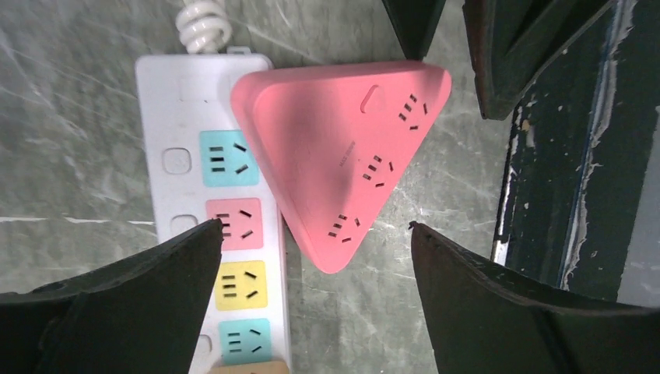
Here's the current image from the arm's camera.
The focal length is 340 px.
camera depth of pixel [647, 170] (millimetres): 268
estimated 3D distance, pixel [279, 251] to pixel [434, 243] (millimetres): 125
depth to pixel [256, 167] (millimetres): 208
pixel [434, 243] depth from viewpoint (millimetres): 118
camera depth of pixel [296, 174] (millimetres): 178
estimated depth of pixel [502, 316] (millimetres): 72
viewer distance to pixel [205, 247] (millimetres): 130
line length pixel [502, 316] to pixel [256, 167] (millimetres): 164
